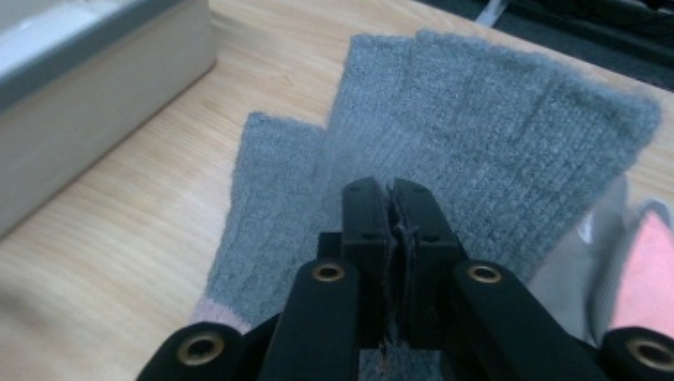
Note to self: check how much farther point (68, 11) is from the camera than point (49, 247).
13.3 cm
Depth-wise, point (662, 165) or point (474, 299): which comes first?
point (474, 299)
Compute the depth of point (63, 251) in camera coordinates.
23.7 cm
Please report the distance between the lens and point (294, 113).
31.6 cm
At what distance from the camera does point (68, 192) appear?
26.1 cm
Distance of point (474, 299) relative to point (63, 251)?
25.7 cm
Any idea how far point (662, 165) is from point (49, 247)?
44.9 cm
